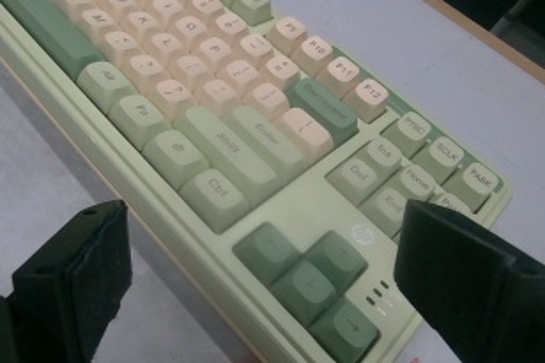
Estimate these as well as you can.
To get to the Ctrl key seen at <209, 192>, what vertical direction in the photo does the long green spacebar need to move in?
down
The Ctrl key is where the long green spacebar has to end up. Which way does it move, left or right?
right
The spot occupied by the keyboard seen at <266, 154> is where the long green spacebar seen at <66, 43> needs to end up; what move in the camera's left/right, up/down and forward/back directions gets it there? Answer in centimeters. Positive means right and down and forward.
8.7, 5.0, -0.7
is the Ctrl key less than 5 cm across
(yes/no)
yes
